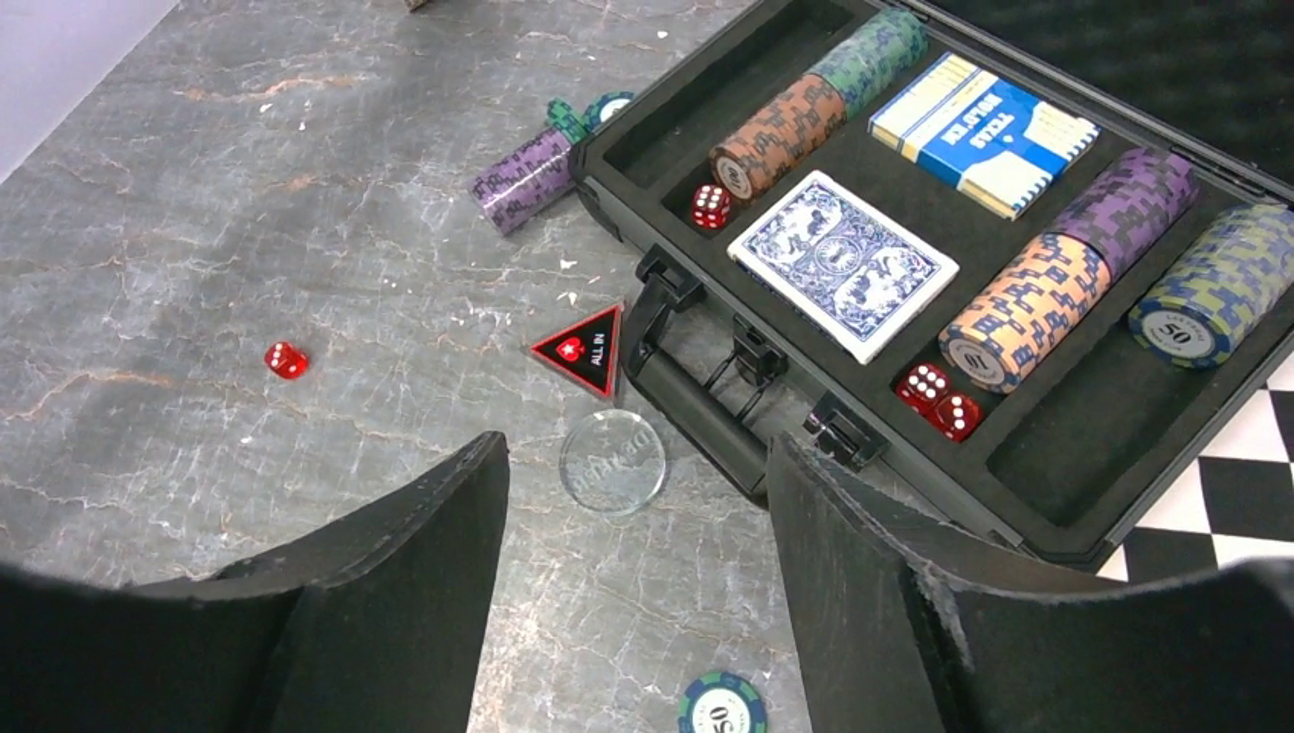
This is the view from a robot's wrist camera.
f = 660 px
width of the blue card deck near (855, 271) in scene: 8.9 cm
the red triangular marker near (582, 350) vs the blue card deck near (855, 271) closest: The blue card deck
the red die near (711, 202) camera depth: 36.1 cm
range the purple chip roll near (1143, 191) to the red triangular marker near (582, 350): 28.6 cm
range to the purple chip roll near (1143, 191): 29.7 cm
